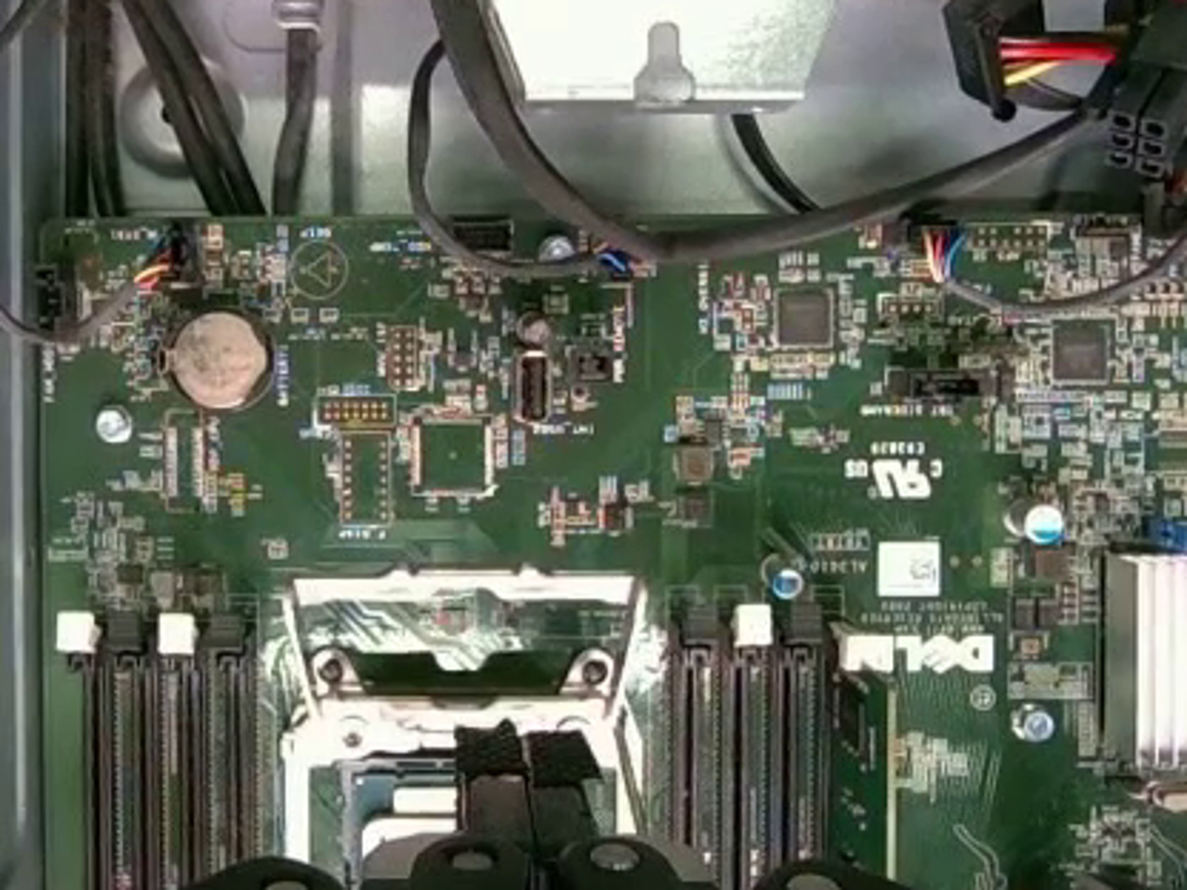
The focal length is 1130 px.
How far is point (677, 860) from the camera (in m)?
0.113
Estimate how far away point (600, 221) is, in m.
0.198
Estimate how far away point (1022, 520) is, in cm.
23.2
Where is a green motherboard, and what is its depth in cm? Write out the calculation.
Location: (777, 520)
Edge pixels: (44, 564), (1114, 600)
Span in pixels = sqrt((1114 - 44)^2 + (600 - 564)^2) = 1071 px
Actual span ≈ 22.8 cm
Depth = focal length * actual span / span in pixels = 1130 * 22.8 / 1071 = 24.1 cm
